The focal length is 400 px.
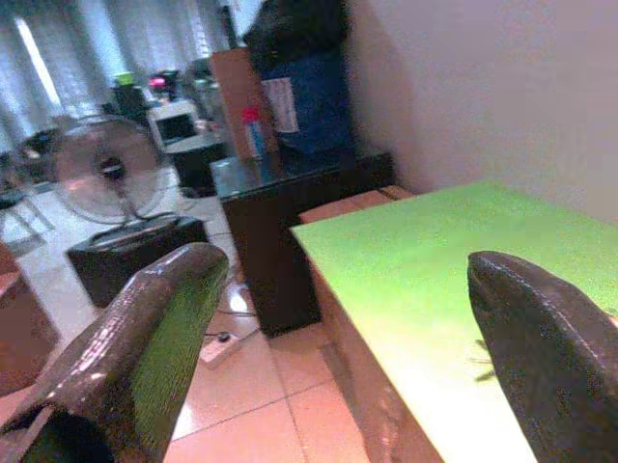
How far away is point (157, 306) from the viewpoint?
69mm

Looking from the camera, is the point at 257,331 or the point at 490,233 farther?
the point at 257,331

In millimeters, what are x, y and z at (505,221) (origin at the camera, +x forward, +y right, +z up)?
(661, 330, 20)

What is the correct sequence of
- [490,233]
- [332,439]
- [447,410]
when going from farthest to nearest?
[332,439] → [490,233] → [447,410]

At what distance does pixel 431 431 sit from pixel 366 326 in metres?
0.155

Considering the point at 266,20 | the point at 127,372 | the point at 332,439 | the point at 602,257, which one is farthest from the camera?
the point at 266,20

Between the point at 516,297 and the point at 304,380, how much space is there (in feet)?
3.550

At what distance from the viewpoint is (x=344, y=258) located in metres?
0.637

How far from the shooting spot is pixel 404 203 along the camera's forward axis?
810mm

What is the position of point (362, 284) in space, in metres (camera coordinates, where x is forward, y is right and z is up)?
(0.567, 0.074, -0.074)

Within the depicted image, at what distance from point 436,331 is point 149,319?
440 millimetres

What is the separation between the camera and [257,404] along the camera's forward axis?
104.1 cm

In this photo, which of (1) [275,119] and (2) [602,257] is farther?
(1) [275,119]

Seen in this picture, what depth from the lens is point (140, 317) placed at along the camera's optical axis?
2.60 inches

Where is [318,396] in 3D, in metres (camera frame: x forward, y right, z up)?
(1.026, 0.017, -0.432)

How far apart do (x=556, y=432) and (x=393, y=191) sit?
3.470 feet

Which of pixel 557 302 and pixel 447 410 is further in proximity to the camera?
pixel 447 410

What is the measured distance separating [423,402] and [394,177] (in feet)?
2.843

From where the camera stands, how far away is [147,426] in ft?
0.218

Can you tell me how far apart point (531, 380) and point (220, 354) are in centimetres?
121.5

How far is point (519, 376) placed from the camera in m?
0.077

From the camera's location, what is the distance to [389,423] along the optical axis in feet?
1.691

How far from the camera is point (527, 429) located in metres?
0.075
